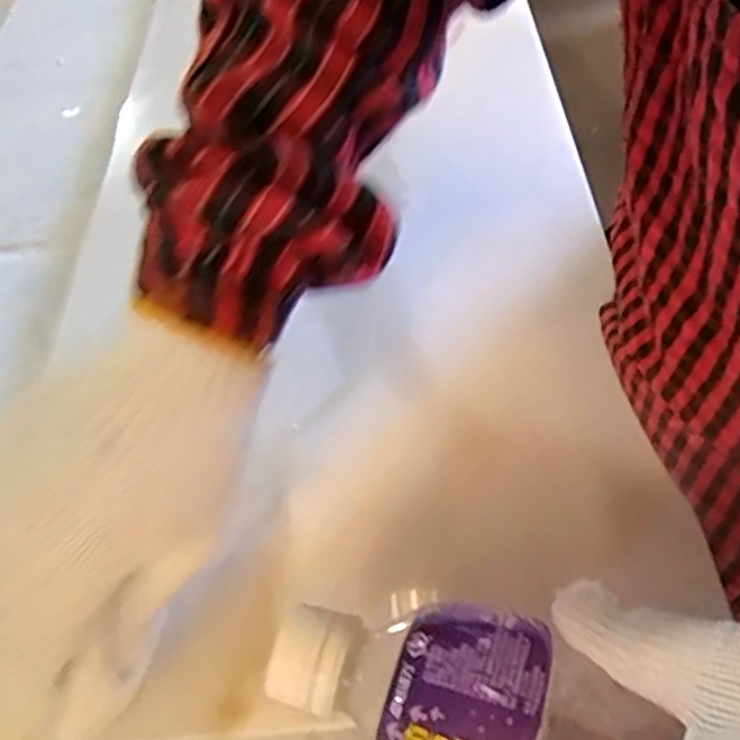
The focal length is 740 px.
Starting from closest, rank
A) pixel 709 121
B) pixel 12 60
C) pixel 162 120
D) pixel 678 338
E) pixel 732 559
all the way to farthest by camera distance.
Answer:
pixel 709 121
pixel 678 338
pixel 732 559
pixel 162 120
pixel 12 60

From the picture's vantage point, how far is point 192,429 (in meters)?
0.270

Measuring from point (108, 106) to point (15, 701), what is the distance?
0.412m

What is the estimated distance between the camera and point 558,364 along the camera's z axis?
0.371 metres

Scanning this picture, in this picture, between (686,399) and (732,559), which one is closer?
(686,399)

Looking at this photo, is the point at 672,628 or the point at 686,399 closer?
the point at 672,628

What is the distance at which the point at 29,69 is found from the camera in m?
0.583

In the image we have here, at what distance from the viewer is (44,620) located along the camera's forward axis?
26.2 centimetres

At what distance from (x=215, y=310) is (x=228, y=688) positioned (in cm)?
14.6

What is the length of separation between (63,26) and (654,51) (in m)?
0.574

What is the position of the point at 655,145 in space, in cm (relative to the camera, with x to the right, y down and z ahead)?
(8.8, -6.9, 22.0)

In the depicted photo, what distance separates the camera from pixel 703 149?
6.89 inches

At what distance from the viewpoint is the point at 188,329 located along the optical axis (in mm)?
274

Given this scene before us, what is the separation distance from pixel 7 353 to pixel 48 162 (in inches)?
6.73

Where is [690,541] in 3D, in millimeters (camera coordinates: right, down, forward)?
(136, 72, 310)

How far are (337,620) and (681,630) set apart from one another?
0.106m

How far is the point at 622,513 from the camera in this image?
0.322 m

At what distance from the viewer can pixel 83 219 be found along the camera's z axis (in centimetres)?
49.1

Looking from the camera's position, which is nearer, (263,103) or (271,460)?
(263,103)

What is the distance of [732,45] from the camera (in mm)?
140

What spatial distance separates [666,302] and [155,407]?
0.180m

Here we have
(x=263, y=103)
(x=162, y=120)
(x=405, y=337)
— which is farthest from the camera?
(x=162, y=120)

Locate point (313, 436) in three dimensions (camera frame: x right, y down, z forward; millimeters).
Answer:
(-26, 31, 360)
